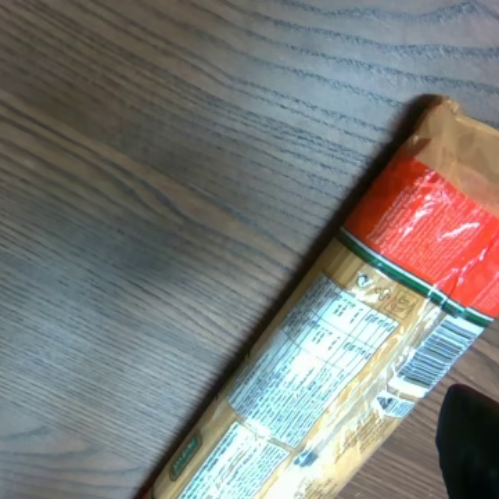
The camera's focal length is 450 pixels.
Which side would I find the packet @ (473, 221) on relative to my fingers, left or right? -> Right
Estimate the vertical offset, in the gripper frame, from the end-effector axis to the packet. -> 4 mm up
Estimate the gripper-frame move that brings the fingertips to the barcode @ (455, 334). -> 118 mm right, 50 mm down, 92 mm forward
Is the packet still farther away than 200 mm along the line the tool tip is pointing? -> No
